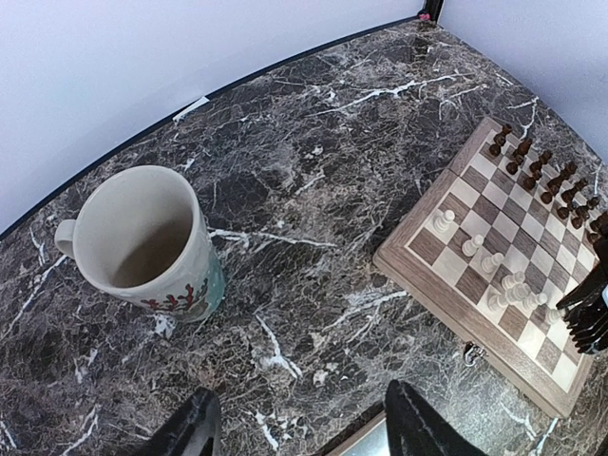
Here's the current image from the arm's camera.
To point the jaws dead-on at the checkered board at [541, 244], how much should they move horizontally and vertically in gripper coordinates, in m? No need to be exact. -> right 0.28 meters, down 0.05 meters
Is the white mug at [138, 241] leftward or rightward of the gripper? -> left
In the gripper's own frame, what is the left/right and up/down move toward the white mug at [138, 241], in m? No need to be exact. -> left 0.14 meters, down 0.03 meters
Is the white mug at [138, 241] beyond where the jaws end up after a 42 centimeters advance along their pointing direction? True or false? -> false
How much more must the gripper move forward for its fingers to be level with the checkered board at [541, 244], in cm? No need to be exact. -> 21 centimeters
